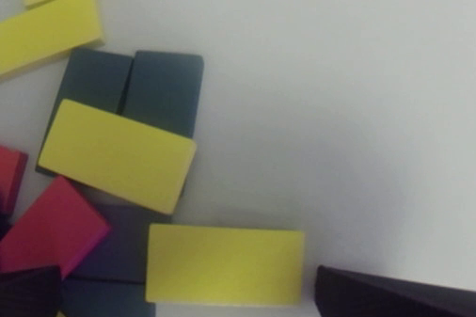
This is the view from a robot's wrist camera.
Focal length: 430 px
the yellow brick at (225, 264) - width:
2.1 cm
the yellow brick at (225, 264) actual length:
4.2 cm
